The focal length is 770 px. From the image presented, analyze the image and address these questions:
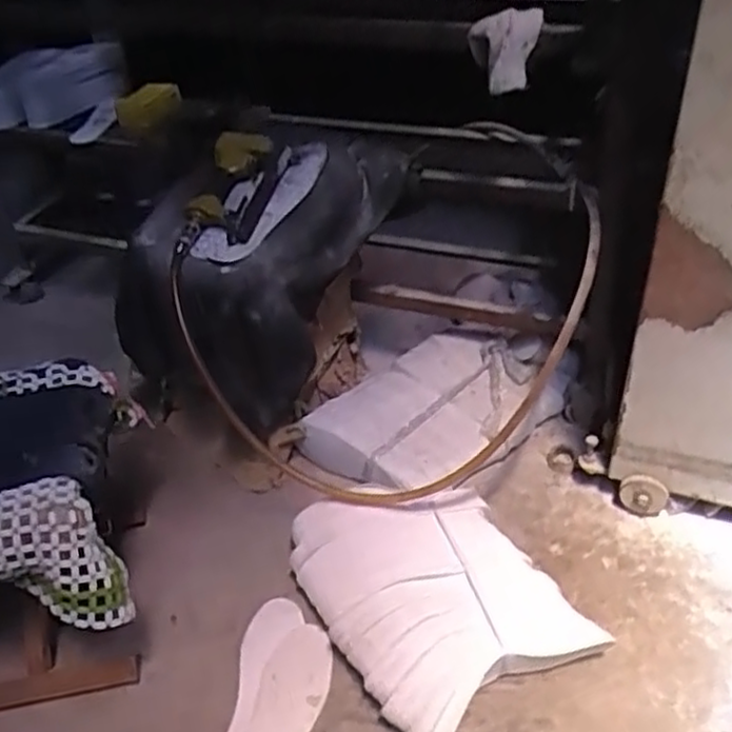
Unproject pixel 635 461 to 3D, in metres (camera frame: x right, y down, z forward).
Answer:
(0.378, 0.134, 1.084)

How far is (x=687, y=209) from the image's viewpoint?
0.84 metres

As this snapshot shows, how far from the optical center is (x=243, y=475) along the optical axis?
122.2 centimetres

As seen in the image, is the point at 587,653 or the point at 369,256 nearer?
the point at 587,653

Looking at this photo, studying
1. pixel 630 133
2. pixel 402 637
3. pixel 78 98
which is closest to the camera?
pixel 402 637

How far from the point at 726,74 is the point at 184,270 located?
724mm

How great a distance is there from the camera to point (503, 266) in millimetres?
1448

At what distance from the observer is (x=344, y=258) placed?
3.857 feet

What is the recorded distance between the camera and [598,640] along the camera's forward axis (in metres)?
0.90

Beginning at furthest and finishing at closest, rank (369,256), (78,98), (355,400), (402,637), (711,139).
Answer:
(78,98)
(369,256)
(355,400)
(402,637)
(711,139)

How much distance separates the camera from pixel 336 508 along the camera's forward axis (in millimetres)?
1067

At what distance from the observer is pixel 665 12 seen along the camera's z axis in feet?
2.85

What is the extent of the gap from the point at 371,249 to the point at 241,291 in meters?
0.46

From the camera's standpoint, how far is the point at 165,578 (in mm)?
1095

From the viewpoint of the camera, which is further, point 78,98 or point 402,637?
point 78,98

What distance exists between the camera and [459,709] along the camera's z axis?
0.85 m

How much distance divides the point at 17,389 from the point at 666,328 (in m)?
0.81

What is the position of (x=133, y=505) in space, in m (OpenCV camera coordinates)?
(-0.360, 0.215, 1.190)

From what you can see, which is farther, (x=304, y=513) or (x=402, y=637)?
(x=304, y=513)

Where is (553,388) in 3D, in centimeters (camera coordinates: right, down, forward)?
(31.0, 3.6, 127.5)

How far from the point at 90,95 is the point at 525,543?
136.0 cm

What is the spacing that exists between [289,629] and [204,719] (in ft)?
0.48

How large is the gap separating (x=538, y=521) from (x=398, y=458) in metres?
0.23
